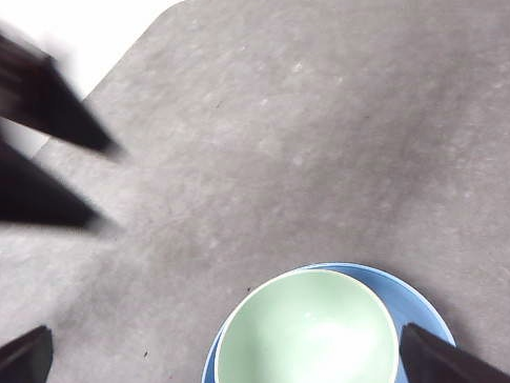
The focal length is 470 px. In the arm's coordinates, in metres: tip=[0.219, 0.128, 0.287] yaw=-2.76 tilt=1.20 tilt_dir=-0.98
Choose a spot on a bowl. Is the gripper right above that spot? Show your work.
Bowl: at (307, 359)
Going straight down, the gripper lands: below the picture
Offset right in the picture ≈ -0.051 m
Offset up in the picture ≈ 0.129 m
Picture right, in the arm's axes = (cos(yaw), sin(yaw)) = (cos(-2.76), sin(-2.76)) = (-0.928, -0.372)
Picture up, in the arm's axes = (-sin(yaw), cos(yaw)) = (0.372, -0.928)
Move = offset right × picture right + offset up × picture up = -0.051 × (-0.928, -0.372) + 0.129 × (0.372, -0.928) = (0.095, -0.101) m
Goal = tip + move = (0.219, 0.128) + (0.095, -0.101) = (0.314, 0.027) m
Length of the move = √(0.095² + (-0.101)²) = 0.139 m
Lined up (within 0.02 m)? 0.139 ≥ 0.02, so no
